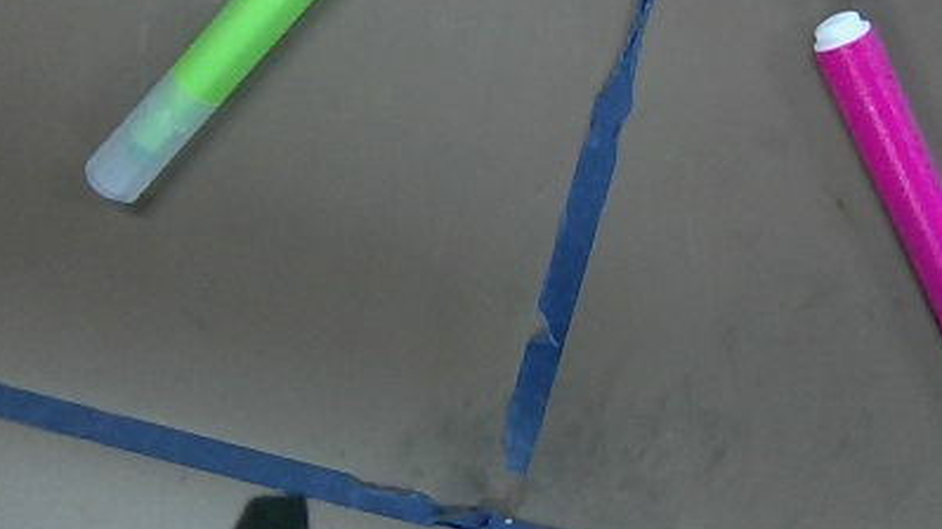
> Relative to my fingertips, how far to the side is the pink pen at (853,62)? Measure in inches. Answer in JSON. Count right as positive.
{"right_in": 2.4}
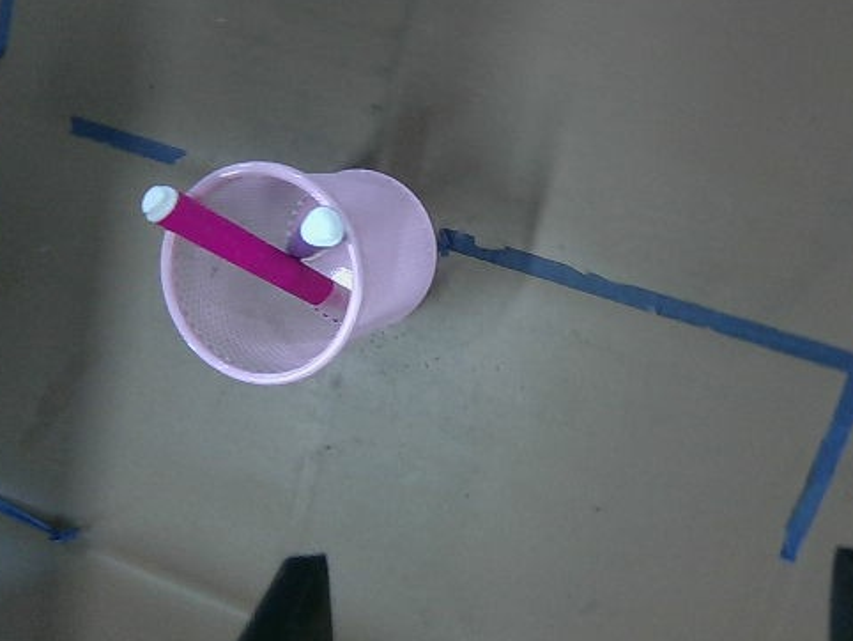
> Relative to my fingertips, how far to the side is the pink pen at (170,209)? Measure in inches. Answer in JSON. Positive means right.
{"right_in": -5.6}
